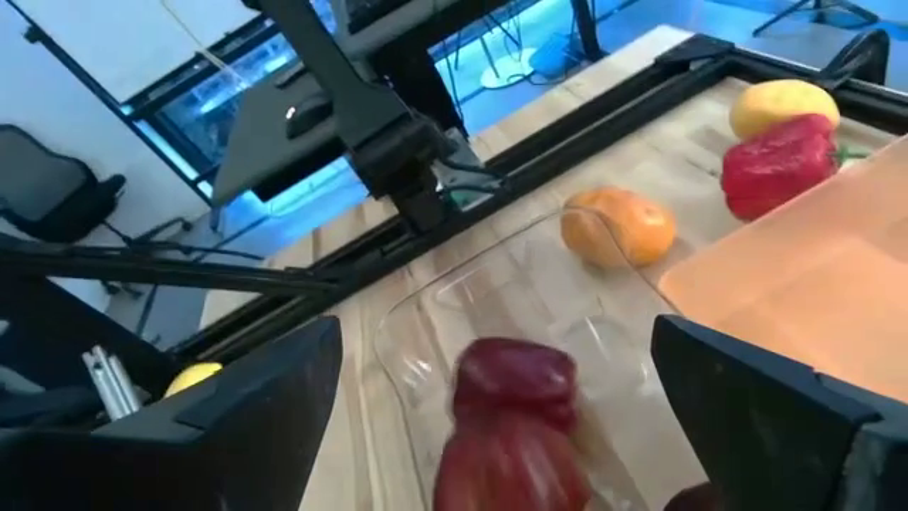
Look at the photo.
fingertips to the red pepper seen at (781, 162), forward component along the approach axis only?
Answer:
9.2 in
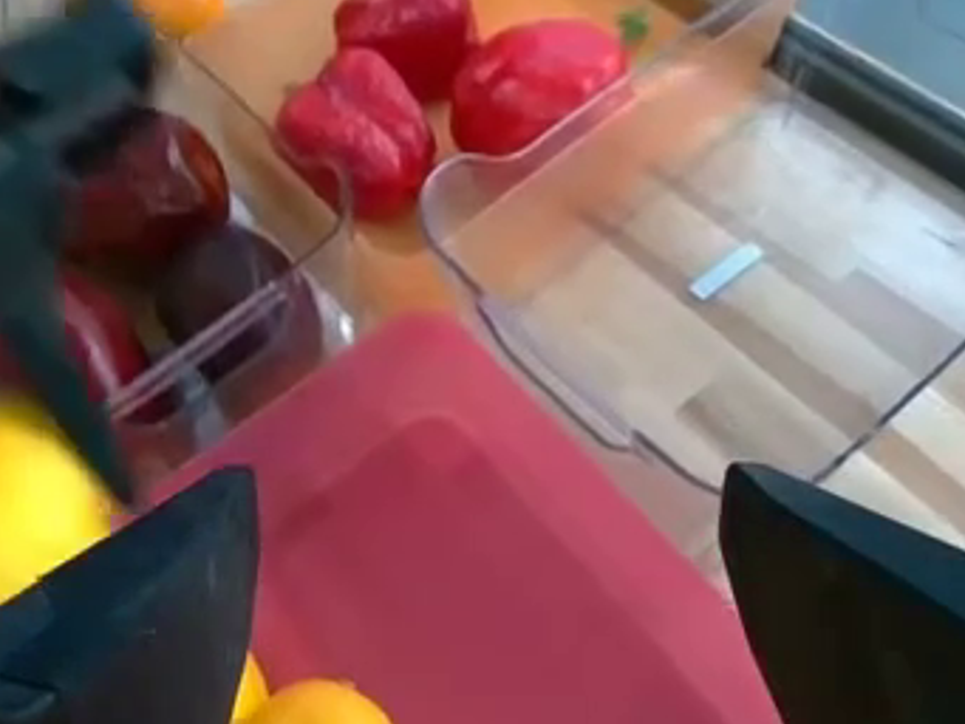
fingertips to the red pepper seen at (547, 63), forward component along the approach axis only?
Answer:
13.1 in
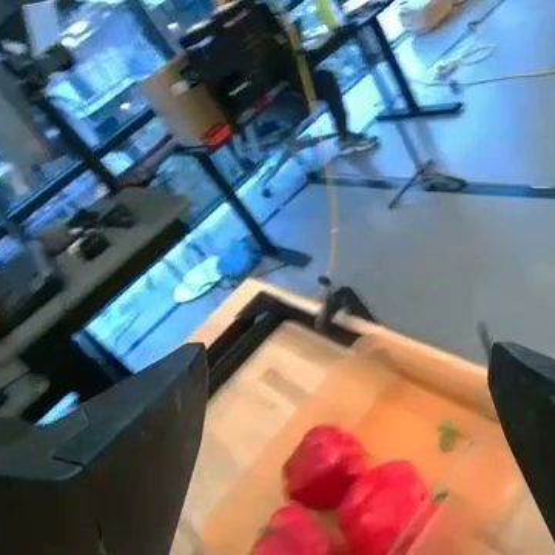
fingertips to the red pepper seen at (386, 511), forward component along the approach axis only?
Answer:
7.4 in
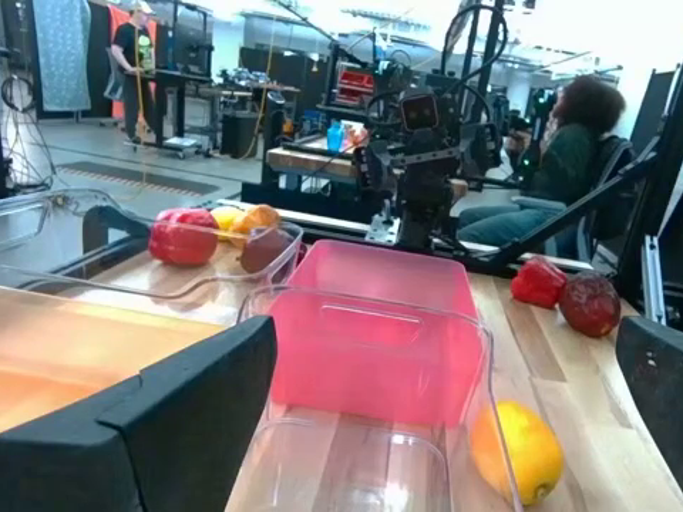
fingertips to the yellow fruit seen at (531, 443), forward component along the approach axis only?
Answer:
6.0 in
